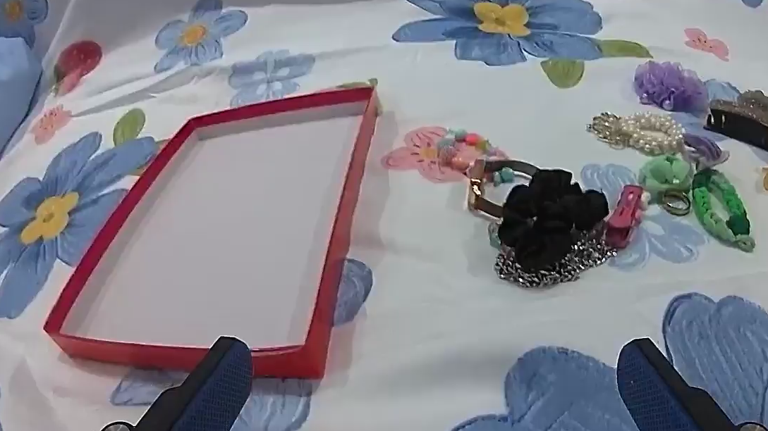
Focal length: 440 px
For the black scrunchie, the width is 0.05 meters.
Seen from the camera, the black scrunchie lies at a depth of 0.25 meters.
